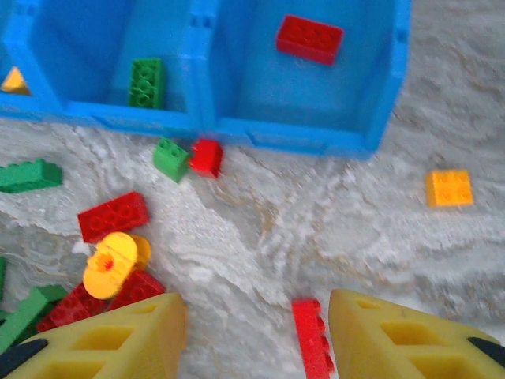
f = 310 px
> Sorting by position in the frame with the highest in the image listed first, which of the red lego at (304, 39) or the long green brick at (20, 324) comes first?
the red lego
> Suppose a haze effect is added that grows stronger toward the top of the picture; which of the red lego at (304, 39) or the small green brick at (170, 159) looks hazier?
the red lego
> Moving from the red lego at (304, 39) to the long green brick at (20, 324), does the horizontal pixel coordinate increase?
no
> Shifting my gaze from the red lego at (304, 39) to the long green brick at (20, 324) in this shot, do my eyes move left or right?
left
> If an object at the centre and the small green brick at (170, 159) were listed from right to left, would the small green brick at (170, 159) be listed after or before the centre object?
after
